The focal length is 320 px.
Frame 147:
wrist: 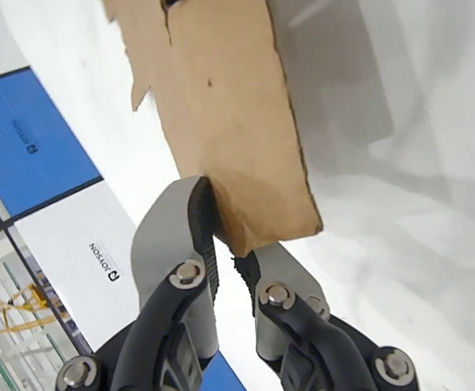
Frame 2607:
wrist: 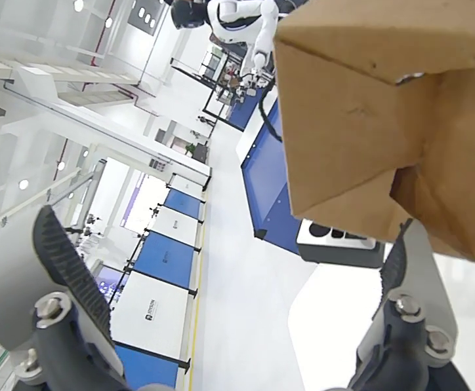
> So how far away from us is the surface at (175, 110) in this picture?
838.5 cm
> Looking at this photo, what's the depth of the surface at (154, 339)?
369.8 cm
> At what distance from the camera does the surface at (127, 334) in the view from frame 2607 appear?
357.2 cm
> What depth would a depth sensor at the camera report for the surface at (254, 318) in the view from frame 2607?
256.1 cm
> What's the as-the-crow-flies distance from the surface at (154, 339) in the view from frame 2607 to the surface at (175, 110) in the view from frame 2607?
616.9 cm
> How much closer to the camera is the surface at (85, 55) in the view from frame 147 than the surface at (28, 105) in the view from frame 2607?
596.8 cm
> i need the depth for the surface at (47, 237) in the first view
264.5 cm
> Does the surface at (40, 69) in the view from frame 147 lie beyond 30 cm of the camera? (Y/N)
Y
